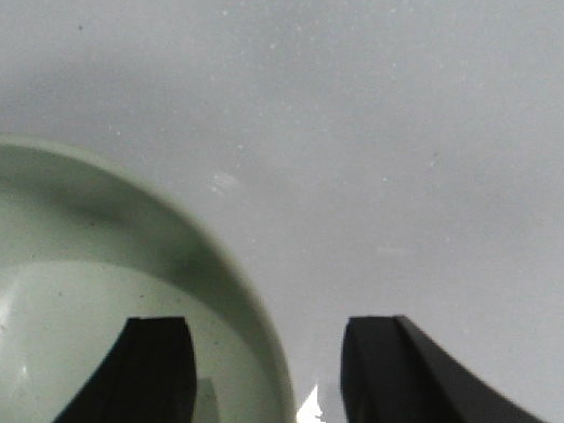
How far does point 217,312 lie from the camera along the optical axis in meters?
0.16

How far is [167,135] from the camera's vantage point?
17.6cm

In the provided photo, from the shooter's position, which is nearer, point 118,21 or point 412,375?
point 412,375

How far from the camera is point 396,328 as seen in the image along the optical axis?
108 mm

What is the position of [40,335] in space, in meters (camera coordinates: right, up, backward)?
(-0.077, -0.039, -0.166)

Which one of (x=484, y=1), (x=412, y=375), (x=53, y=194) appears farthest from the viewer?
(x=484, y=1)

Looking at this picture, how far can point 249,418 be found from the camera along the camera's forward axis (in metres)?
0.16

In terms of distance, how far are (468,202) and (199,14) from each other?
10.5 cm

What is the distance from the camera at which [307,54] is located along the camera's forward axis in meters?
0.17

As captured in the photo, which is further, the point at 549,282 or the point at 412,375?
the point at 549,282

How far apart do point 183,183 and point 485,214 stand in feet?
0.32

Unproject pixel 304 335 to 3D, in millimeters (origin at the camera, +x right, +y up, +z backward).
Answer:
(7, -41, -177)

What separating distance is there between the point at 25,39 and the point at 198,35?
6.0 centimetres

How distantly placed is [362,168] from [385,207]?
15mm

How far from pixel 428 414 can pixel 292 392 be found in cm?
9.5

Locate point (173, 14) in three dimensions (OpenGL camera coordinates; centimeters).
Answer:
(-3.5, 6.4, -17.4)

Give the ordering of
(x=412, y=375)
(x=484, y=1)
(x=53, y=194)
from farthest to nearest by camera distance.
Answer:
(x=484, y=1), (x=53, y=194), (x=412, y=375)

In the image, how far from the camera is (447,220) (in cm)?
17.1

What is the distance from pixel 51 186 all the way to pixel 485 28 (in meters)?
0.14

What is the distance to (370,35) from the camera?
6.70 inches

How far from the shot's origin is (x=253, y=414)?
0.16 meters

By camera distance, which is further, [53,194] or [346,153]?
[346,153]

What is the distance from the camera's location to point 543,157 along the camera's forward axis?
0.551 ft
